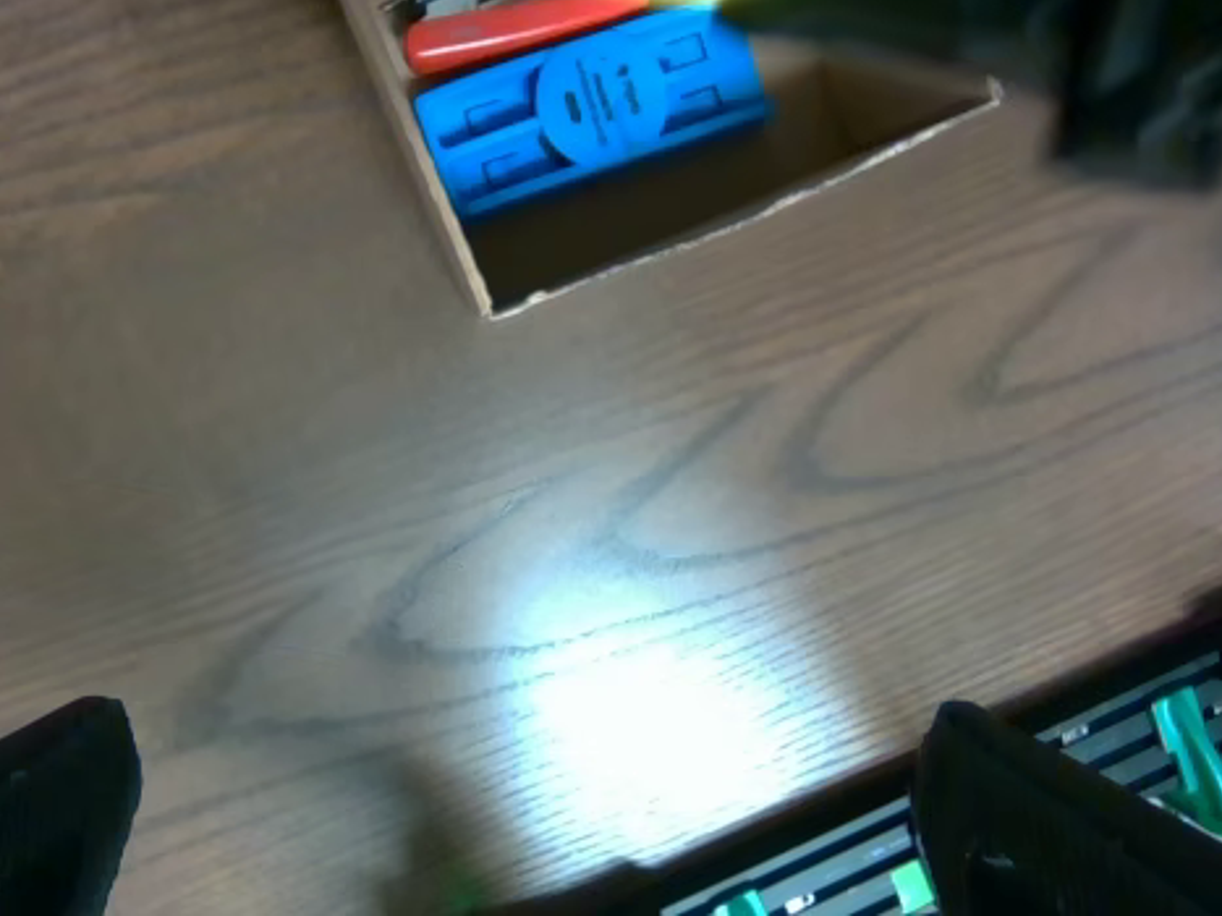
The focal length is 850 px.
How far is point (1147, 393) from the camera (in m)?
0.410
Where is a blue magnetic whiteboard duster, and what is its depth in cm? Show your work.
Location: (621, 95)
Edge pixels: (570, 43), (612, 167)
Size in pixels = √((612 - 570)² + (167 - 43)²) = 131 px
Physical size ≈ 5.1 cm
Distance from the camera = focal length · physical size / size in pixels = 850 · 5.1 / 131 = 33.1 cm
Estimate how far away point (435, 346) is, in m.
0.375
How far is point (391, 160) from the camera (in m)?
0.363
